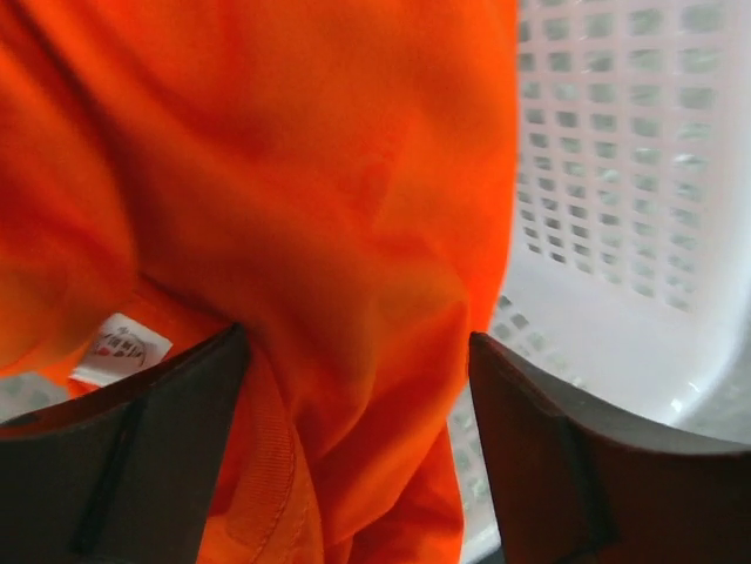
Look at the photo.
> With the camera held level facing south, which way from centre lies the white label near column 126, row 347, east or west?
East
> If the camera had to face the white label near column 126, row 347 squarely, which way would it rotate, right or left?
Left
